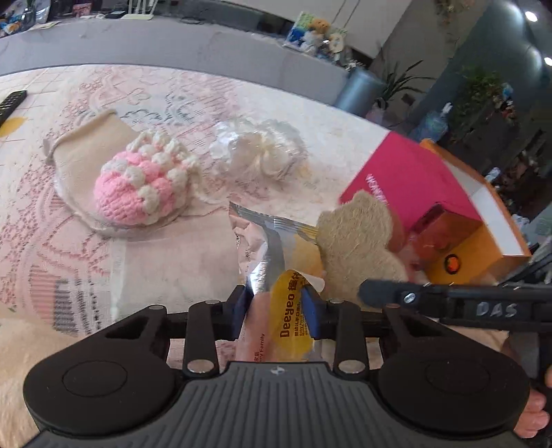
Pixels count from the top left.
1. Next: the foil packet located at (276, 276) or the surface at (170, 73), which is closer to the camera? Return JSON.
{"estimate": "foil packet located at (276, 276)"}
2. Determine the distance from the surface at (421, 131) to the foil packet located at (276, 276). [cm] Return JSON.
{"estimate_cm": 273}
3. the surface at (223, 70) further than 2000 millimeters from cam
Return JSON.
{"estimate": false}
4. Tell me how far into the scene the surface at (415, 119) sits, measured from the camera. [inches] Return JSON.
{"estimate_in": 88}
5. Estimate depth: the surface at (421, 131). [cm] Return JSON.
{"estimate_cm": 219}
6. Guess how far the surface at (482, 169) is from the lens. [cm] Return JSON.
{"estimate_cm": 264}
